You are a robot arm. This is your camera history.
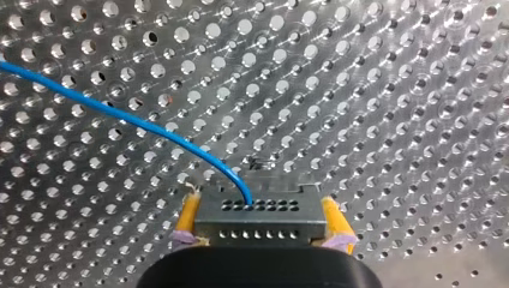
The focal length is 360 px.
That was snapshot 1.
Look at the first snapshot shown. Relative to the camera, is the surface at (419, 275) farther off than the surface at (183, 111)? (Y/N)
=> Y
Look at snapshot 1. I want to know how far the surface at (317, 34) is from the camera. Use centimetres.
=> 22.7 cm
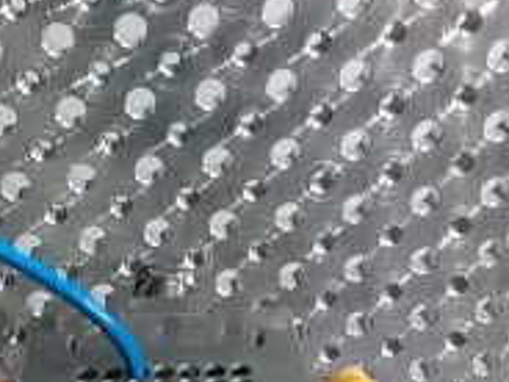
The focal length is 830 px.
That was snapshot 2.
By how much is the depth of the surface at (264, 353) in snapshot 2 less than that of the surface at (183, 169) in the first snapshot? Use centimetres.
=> 14.3 cm
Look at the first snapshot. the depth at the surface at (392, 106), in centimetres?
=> 24.7 cm
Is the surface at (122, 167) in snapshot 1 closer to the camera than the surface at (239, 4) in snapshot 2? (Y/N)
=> N
